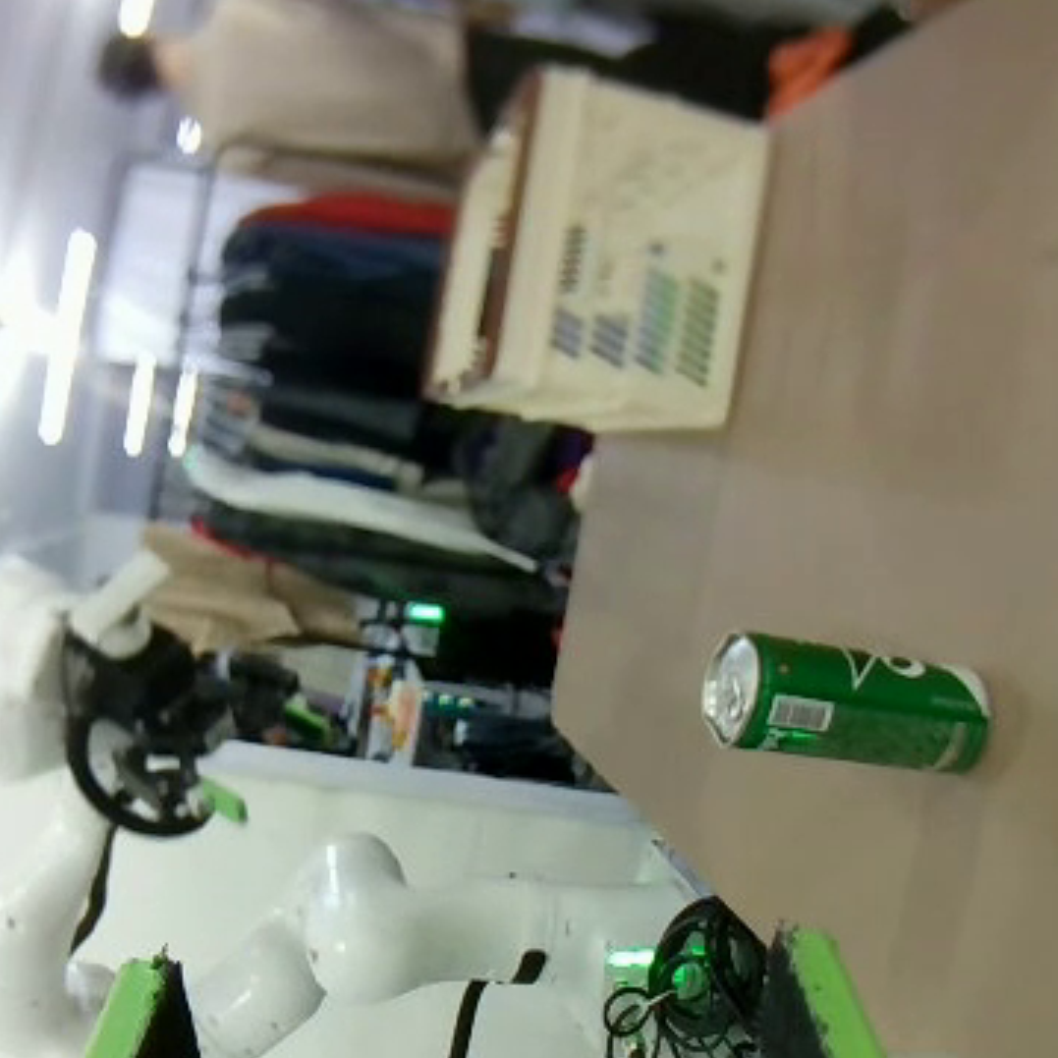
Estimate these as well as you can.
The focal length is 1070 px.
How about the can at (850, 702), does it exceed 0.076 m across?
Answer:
No
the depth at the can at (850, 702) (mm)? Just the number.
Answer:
436
